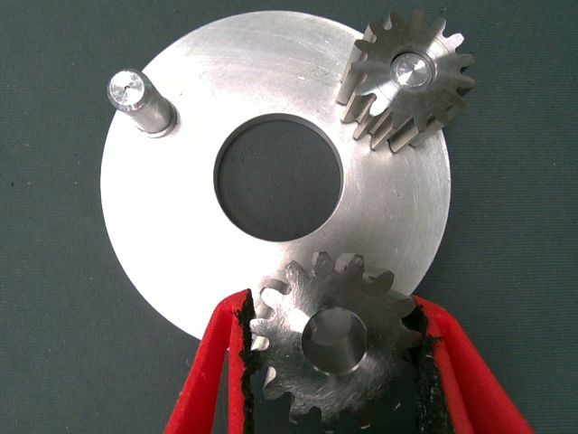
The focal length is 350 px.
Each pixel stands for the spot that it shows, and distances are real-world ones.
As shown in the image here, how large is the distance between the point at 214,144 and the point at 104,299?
0.239 ft

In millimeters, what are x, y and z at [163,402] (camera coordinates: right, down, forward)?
(-50, 69, 131)

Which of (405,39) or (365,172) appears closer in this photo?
(405,39)

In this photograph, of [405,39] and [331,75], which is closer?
[405,39]

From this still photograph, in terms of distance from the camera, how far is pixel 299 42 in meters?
0.14

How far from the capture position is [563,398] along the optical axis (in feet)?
0.46

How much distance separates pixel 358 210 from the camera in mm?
133

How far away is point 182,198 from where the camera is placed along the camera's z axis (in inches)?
5.13

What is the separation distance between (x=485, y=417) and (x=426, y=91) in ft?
0.29

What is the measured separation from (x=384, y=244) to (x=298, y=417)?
0.07m

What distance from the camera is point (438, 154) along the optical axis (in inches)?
5.32

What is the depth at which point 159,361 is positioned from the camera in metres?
0.13

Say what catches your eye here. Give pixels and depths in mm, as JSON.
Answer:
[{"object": "round carrier plate", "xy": [163, 218], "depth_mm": 129}]

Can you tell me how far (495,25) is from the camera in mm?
150

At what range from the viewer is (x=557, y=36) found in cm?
15.1

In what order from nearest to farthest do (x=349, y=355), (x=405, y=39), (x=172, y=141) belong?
(x=349, y=355), (x=405, y=39), (x=172, y=141)

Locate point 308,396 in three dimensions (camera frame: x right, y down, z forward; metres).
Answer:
(0.003, 0.039, 0.077)

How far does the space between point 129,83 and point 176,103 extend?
0.03 m
